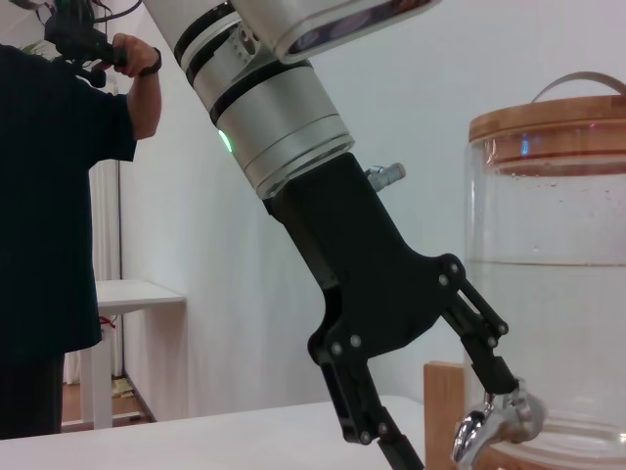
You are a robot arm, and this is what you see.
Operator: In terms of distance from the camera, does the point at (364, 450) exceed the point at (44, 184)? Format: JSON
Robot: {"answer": false}
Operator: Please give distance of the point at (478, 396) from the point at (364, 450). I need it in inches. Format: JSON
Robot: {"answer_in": 13.0}
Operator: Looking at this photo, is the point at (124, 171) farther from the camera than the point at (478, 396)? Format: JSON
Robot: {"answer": true}
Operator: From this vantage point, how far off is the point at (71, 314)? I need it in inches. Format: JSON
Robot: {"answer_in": 44.7}
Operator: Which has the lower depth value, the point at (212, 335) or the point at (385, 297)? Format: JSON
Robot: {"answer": "point at (385, 297)"}
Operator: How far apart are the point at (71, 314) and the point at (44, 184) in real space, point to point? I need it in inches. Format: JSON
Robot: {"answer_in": 9.8}
